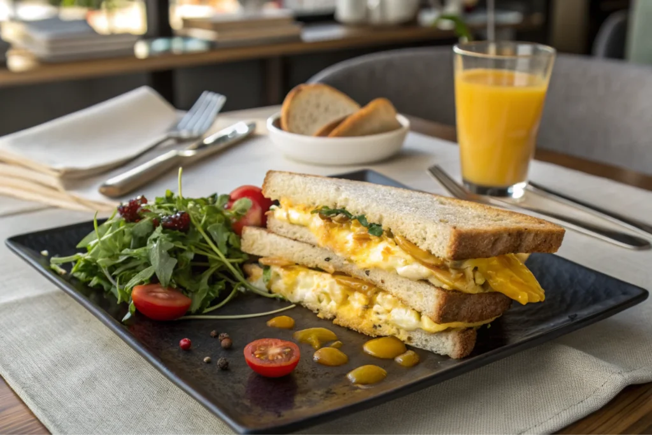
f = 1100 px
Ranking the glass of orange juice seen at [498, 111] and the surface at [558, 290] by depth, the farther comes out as the glass of orange juice seen at [498, 111].
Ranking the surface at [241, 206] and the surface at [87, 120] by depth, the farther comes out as the surface at [87, 120].
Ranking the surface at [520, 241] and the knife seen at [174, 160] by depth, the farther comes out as the knife seen at [174, 160].
